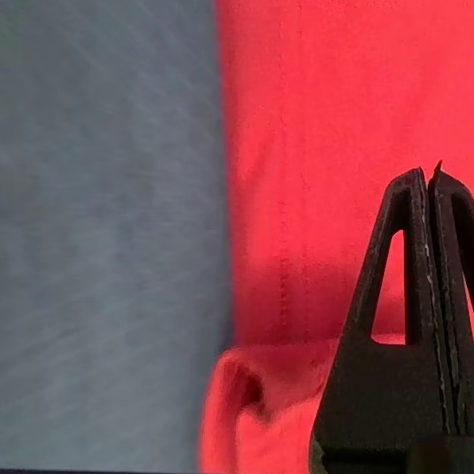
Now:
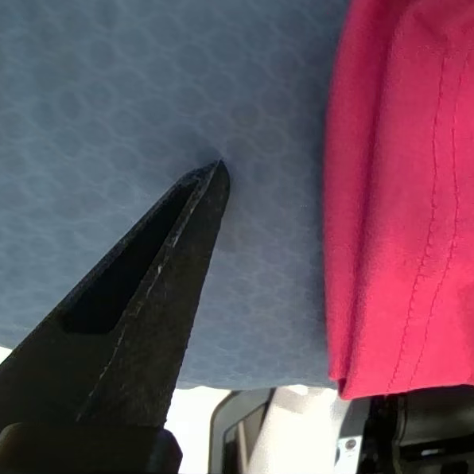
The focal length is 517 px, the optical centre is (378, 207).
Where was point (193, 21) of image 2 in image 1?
[99, 407]
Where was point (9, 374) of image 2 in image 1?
on the gripper
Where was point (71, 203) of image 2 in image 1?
out of view
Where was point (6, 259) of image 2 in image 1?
out of view
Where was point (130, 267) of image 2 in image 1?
on the gripper
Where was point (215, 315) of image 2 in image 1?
out of view
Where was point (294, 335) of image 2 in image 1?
out of view
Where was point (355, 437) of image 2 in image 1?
out of view
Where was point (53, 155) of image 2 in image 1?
out of view
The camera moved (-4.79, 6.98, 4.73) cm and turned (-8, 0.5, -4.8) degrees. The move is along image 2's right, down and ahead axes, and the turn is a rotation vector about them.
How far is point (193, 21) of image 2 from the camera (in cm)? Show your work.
Same point in image 1: (99, 407)
Lens distortion: small
Without the rotation = (99, 407) rotated by (8, -0.5, 4.8) degrees = (92, 306)
Disparity in y = 306 − 21 = 285 px
Pixels from centre = 306 − 207 = 99 px
Depth = (focal length × move down − pixels from centre × move ahead) / disparity = (517 × 6.98 − 99 × 4.73) / 285 = (3608.66 − 468.27) / 285 = 3140.39 / 285 = 11.0 cm
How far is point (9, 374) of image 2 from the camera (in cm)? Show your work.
Same point in image 1: it moves with the camera, so can't triangulate
Estimated depth ≈ 6.6 cm
